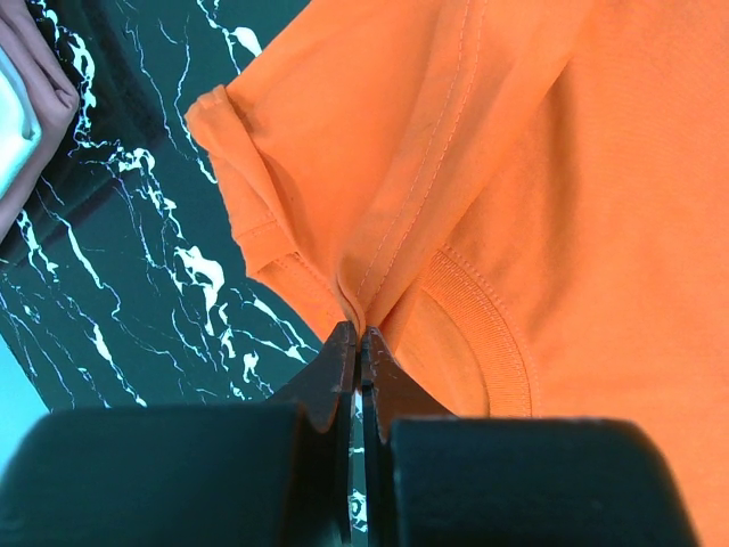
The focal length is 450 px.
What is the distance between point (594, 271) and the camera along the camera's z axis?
0.181 meters

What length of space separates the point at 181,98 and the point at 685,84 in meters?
0.237

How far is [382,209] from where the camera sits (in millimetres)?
182

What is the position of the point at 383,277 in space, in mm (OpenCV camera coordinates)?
(6, 0, 165)

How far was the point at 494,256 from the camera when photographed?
7.68 inches

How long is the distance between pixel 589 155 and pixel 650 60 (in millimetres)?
37

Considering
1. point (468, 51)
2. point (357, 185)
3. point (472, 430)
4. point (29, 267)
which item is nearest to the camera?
point (472, 430)

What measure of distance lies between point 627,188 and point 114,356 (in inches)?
13.36

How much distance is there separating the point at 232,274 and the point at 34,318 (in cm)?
21.4

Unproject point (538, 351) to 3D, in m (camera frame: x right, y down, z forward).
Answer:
(0.077, 0.033, 0.199)

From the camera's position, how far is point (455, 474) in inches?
1.25

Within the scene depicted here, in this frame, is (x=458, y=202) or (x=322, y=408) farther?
(x=458, y=202)

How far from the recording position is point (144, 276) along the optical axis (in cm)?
29.3

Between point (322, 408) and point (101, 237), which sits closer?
point (322, 408)

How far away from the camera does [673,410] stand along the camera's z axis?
0.608 feet

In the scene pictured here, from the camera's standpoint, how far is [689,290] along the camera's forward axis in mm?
172

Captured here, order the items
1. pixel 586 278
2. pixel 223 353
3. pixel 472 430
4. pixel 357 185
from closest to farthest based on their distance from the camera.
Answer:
pixel 472 430, pixel 586 278, pixel 357 185, pixel 223 353

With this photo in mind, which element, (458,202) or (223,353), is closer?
(458,202)

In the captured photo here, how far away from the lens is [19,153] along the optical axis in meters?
0.252

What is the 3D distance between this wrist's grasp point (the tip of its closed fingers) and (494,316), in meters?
0.079

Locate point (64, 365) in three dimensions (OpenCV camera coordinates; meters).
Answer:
(-0.243, 0.070, 0.354)

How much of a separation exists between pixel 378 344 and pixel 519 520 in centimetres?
8.8

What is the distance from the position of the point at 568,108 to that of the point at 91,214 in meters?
0.295

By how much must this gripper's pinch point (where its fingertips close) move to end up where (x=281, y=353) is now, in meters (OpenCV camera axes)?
(-0.048, 0.026, 0.112)

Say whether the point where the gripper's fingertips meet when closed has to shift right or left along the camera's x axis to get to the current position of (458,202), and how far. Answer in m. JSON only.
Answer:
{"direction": "right", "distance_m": 0.038}

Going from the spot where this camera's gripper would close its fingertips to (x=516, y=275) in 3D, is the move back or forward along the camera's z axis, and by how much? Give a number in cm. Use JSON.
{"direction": "forward", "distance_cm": 4.5}

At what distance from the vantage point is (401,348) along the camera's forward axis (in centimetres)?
22.4
